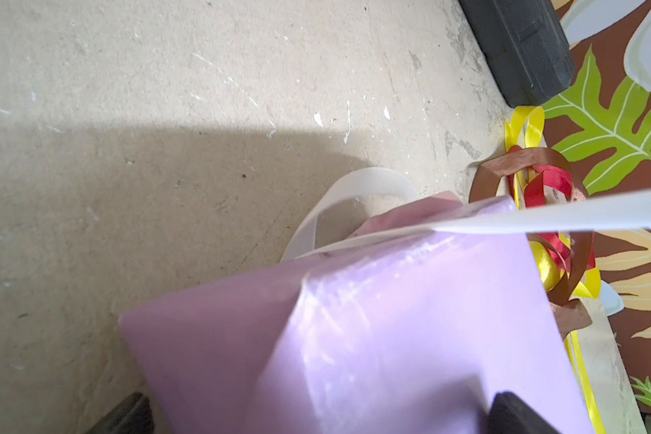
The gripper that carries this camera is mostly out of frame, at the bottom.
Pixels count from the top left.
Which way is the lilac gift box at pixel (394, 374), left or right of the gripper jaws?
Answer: right
